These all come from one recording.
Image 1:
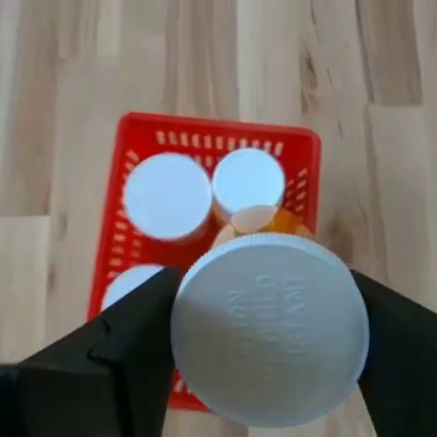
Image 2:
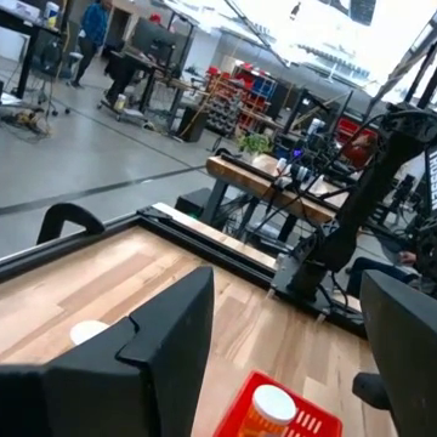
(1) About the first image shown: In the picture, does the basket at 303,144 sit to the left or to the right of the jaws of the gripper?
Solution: Right.
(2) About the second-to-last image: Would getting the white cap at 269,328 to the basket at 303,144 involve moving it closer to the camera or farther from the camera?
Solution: Farther.
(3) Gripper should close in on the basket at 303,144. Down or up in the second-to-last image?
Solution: Up.
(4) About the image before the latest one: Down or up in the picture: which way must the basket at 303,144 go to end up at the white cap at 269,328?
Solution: Down.
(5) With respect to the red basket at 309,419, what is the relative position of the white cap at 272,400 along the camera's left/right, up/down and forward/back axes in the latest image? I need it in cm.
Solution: Left: 4.3 centimetres; up: 3.6 centimetres; back: 3.5 centimetres.
